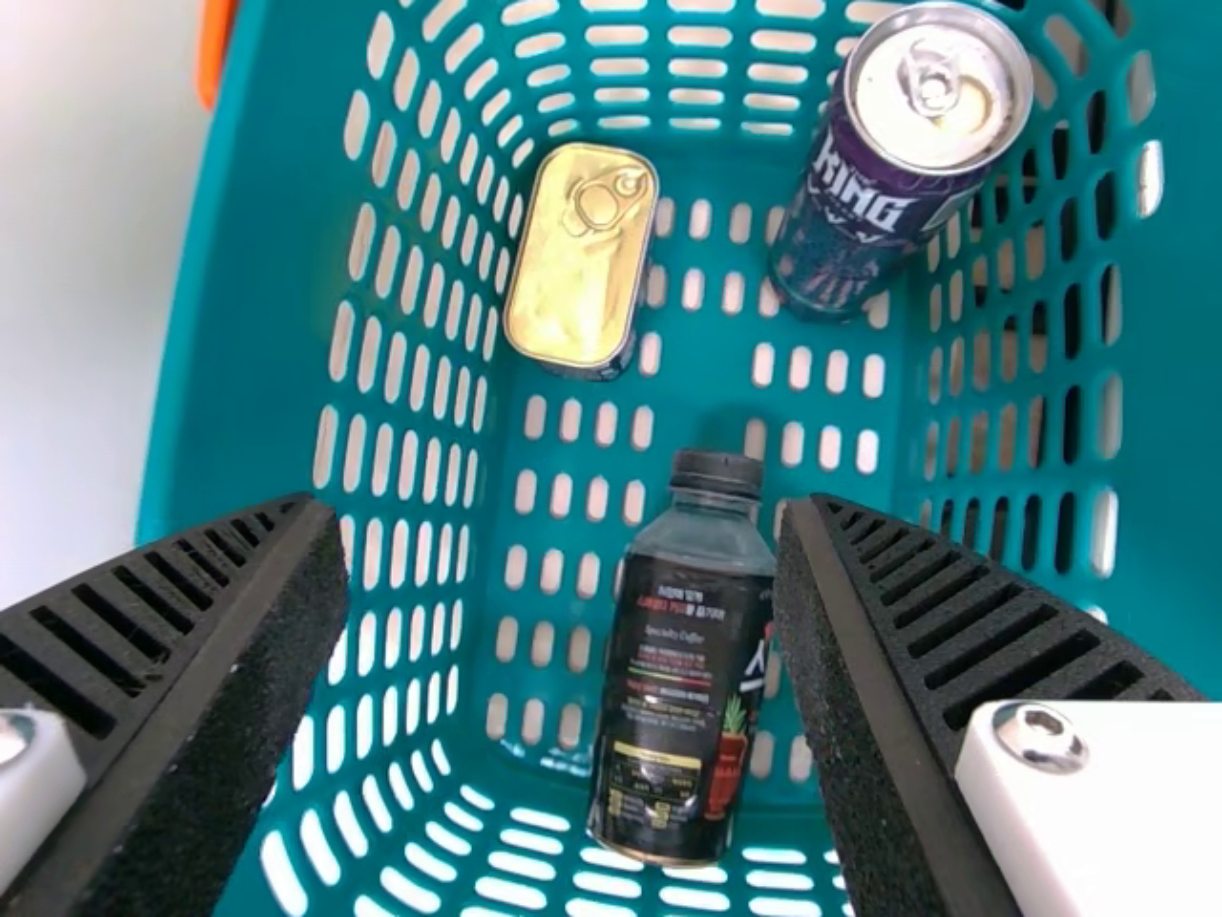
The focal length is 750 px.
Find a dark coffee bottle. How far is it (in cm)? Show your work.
Location: (686, 669)
Edges: (657, 863), (716, 453)
Size in pixels = √((716 − 657)² + (863 − 453)²) = 414 px
True size ≈ 16.2 cm
Depth = focal length × true size / size in pixels = 750 × 16.2 / 414 = 29.3 cm
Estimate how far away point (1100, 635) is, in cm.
8.1
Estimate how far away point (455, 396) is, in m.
0.321
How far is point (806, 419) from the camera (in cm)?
36.6
